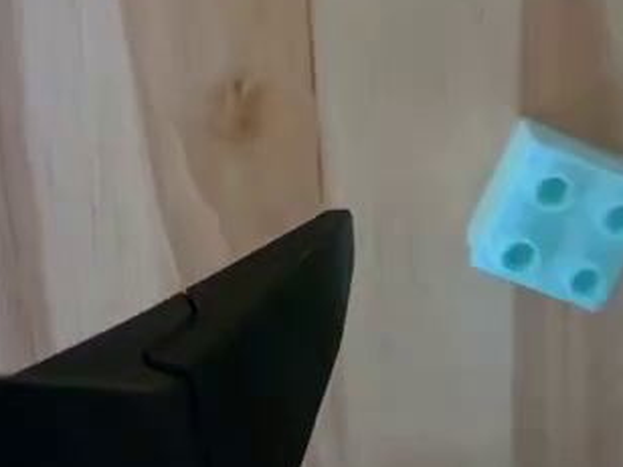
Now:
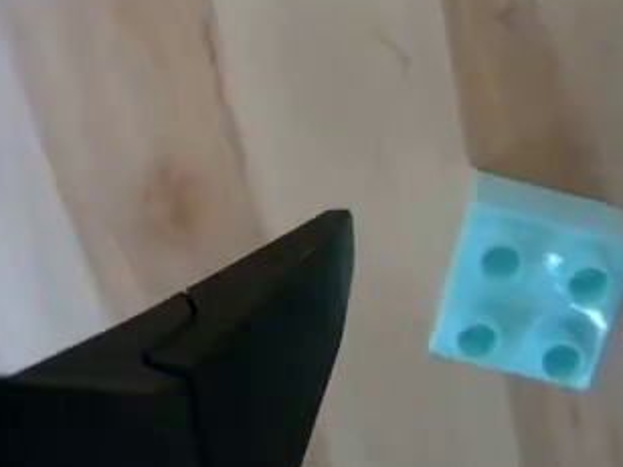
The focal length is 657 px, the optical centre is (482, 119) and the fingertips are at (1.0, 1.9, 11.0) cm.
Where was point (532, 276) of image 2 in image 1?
[575, 208]
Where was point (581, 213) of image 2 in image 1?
[614, 161]
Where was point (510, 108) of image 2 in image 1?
[561, 66]
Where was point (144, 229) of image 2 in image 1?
[209, 131]
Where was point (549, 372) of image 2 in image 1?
[573, 291]
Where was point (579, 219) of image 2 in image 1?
[614, 166]
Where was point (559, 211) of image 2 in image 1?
[598, 157]
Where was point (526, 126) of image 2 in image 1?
[572, 83]
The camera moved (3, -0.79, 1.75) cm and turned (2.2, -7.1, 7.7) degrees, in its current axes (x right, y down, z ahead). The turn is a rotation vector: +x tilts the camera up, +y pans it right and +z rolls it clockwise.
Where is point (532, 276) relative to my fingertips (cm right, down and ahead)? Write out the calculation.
Match in image 1: (575, 208)
Lens distortion: small
Corrected for the turn = (575, 208) rotated by (-2.2, 7.1, -7.7) degrees = (674, 217)
Shift in x = 674 − 532 = 142 px
Pixels from centre = 674 − 482 = 192 px
Depth = (focal length × move right − pixels from centre × move ahead) / shift = (657 × 3 − 192 × 1.75) / 142 = (1971 − 336) / 142 = 1635 / 142 = 11.5 cm
Right of the camera = (x − centre x) × depth / focal length = (532 − 482) × 11.5 / 657 = 0.9 cm
Down from the camera = (y − centre y) × depth / focal length = (276 − 119) × 11.5 / 657 = 2.7 cm
Offset = (right, down, depth) − fingertips = (0.9, 2.7, 11.5) − (1.0, 1.9, 11.0) = (-0.1, 0.8, 0.5) cm
Between the fingers? yes
